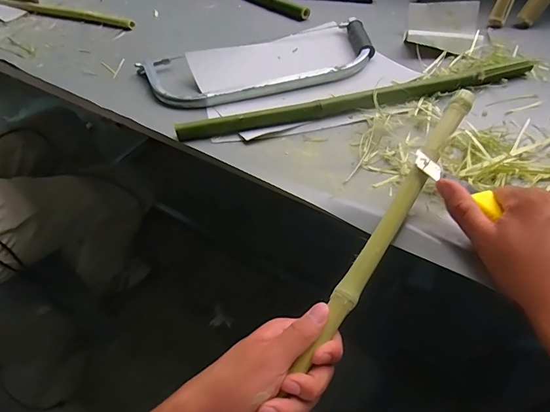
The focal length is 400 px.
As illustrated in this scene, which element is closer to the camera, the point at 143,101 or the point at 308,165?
the point at 308,165

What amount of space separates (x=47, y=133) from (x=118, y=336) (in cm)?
61.2

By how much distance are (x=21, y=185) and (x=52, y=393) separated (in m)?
0.60

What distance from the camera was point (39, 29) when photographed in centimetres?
81.1

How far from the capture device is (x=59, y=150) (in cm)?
107.8

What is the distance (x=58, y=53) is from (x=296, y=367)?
711 mm

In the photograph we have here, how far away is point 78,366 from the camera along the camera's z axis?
1.13 m

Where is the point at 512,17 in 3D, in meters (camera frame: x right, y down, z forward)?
(0.381, -0.302, 0.638)

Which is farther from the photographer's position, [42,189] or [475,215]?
[42,189]

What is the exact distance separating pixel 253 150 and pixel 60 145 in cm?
81.3

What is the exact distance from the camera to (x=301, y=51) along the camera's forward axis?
2.145 ft

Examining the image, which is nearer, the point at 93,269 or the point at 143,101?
the point at 143,101

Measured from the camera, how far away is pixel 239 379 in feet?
1.00

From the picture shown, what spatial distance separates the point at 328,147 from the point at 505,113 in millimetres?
227

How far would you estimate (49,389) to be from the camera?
1.09 meters

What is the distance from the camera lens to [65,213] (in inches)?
34.33

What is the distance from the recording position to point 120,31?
0.76 m

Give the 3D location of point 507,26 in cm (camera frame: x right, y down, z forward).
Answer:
(37.5, -29.0, 64.2)

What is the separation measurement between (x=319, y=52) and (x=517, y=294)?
0.50m

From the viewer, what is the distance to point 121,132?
6.540 ft

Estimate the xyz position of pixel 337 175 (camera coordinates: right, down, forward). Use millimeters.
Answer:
(69, -34, 438)

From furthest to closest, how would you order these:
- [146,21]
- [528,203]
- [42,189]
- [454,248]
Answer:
[42,189]
[146,21]
[454,248]
[528,203]

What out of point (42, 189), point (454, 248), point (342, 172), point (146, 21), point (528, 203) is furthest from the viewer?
point (42, 189)
